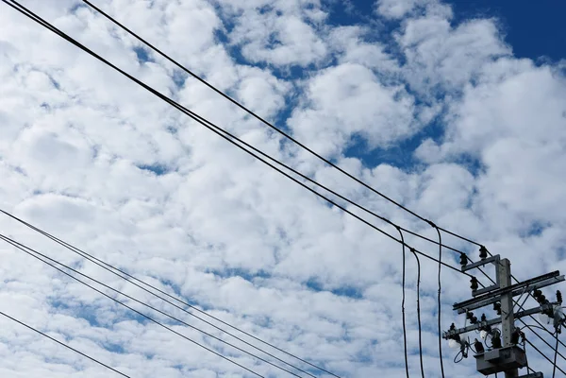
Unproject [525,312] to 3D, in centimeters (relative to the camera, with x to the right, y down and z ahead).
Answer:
(537, 272, 1599)

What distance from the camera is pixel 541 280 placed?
52.0ft

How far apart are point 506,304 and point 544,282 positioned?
3.20 feet

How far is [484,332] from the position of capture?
54.0 feet

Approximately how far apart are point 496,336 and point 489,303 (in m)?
0.86

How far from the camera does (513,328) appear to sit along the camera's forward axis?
1574 cm

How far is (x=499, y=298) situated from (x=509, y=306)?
391 mm

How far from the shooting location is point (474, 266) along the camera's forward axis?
17.0 m

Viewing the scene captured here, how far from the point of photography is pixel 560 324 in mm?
15953

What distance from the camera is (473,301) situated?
17016 mm

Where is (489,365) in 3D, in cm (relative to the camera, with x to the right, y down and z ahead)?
(442, 377, 1551)

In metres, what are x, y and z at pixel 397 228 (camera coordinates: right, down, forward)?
(2.24, 0.76, 14.12)

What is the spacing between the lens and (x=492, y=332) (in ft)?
53.4

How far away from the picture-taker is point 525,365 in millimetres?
15023

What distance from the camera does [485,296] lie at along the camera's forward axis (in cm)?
1670
